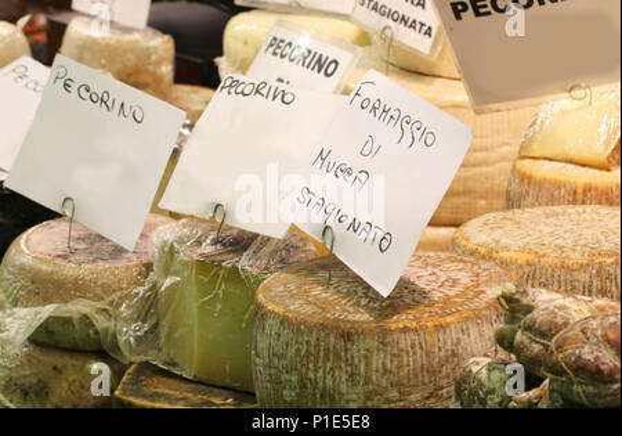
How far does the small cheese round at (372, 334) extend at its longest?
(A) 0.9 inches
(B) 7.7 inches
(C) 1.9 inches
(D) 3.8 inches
(B)

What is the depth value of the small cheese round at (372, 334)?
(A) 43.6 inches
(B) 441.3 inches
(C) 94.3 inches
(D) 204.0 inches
(A)

